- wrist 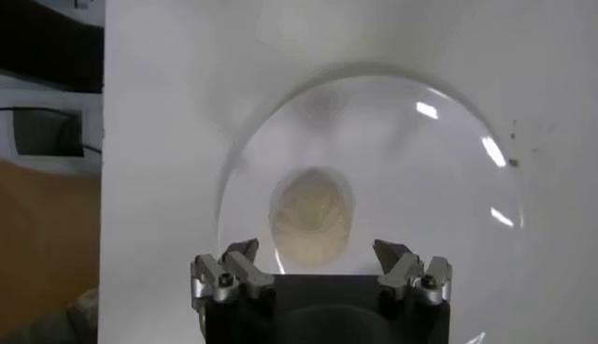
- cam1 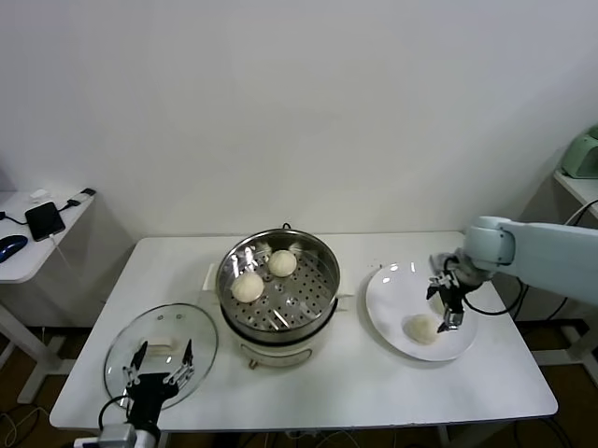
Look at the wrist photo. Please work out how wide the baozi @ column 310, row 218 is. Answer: approximately 3.1 inches
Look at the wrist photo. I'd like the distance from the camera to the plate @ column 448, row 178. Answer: approximately 13.1 inches
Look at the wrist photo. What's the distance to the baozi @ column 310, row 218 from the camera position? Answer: approximately 11.0 inches
